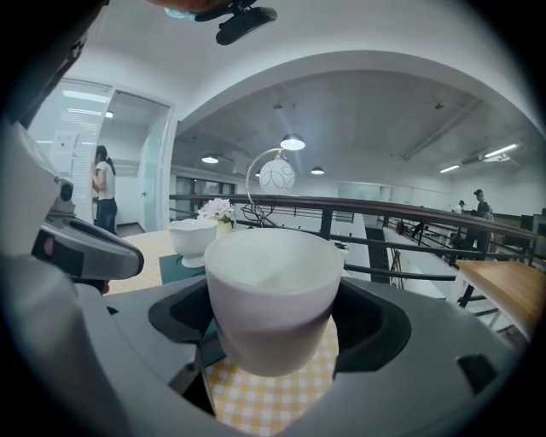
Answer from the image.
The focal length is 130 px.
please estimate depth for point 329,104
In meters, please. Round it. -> about 2.1 m
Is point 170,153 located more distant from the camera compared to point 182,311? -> yes
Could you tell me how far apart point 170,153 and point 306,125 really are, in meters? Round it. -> about 3.1 m
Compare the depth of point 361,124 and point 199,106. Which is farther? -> point 361,124
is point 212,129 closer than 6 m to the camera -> yes
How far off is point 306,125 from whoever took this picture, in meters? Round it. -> about 2.9 m
